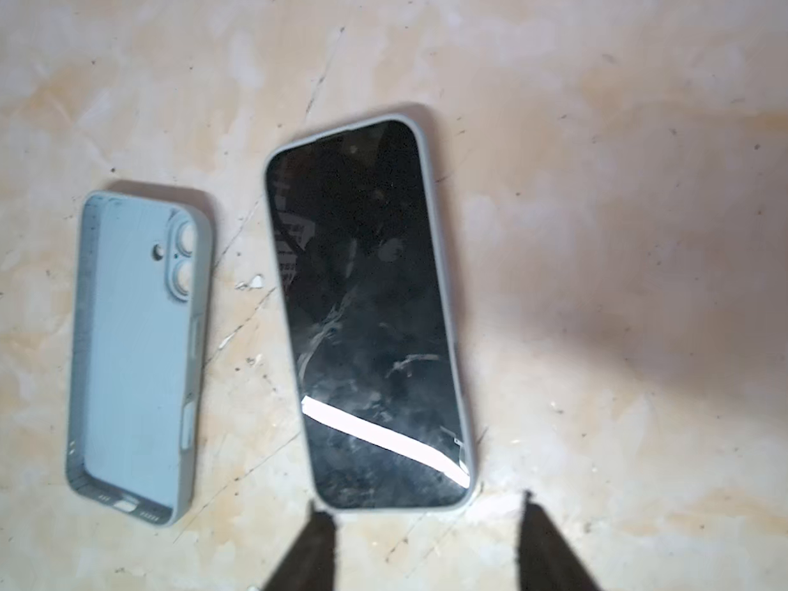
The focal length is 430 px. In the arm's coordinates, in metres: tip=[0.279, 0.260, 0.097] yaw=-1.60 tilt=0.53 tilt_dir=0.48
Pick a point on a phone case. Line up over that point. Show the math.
Phone case: pixel (139, 324)
Where the gripper would land: (478, 425)
Offset right in the picture ≈ -0.171 m
Offset up in the picture ≈ 0.037 m
Picture right, in the arm's axes = (cos(yaw), sin(yaw)) = (cos(-1.60), sin(-1.60)) = (-0.029, -1.000)
Picture up, in the arm's axes = (-sin(yaw), cos(yaw)) = (1.000, -0.029)
Move = offset right × picture right + offset up × picture up = -0.171 × (-0.029, -1.000) + 0.037 × (1.000, -0.029) = (0.042, 0.170) m
Target = tip + move = (0.279, 0.260) + (0.042, 0.170) = (0.321, 0.430) m
Distance to move = √(0.042² + 0.170²) = 0.175 m
Lined up before the move (within 0.02 m)? 0.175 ≥ 0.02, so no
